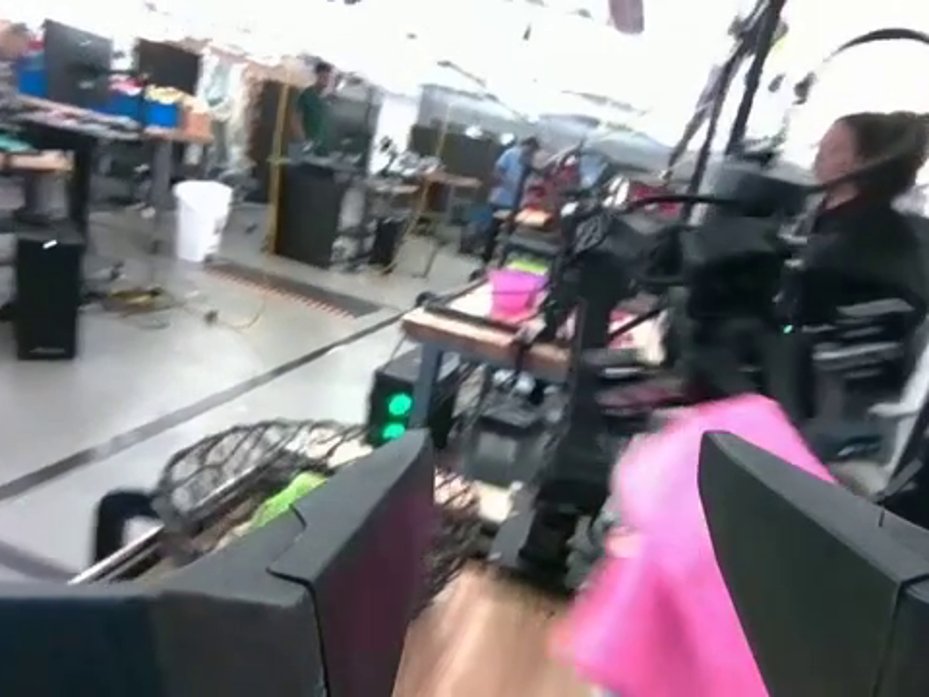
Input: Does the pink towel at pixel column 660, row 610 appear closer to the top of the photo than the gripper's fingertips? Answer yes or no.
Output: No.
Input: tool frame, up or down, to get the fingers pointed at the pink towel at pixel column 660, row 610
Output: For pointing at the pink towel at pixel column 660, row 610, the required vertical shift in the gripper frame is down.
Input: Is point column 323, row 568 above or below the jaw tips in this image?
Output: In the image, point column 323, row 568 is below the jaw tips.
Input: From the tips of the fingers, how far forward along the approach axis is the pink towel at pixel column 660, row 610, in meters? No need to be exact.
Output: Only counting the approach direction, the pink towel at pixel column 660, row 610 is forward of the fingertip plane by 0.15 m.
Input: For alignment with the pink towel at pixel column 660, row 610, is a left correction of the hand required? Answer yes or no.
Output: No
